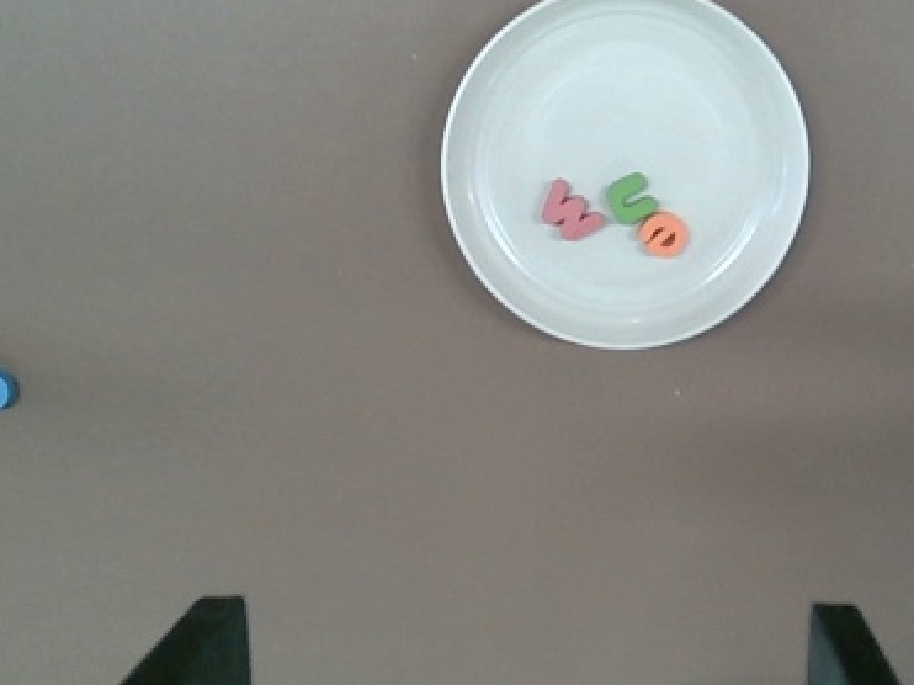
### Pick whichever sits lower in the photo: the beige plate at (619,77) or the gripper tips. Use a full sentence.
The gripper tips are lower in the photo.

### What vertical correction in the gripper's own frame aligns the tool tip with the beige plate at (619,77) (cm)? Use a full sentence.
The TCP, moving up or down in the end effector's frame to center on the beige plate at (619,77), needs to go 12.6 centimetres up.

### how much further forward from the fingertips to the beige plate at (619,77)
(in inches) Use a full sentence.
Ignoring sideways offset, the beige plate at (619,77) is ahead of the fingertips along the gripper's pointing direction by 14.8 inches.

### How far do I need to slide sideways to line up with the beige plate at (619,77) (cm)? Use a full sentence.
The lateral offset of the beige plate at (619,77) from the gripper fingertips is 2.5 centimetres right.

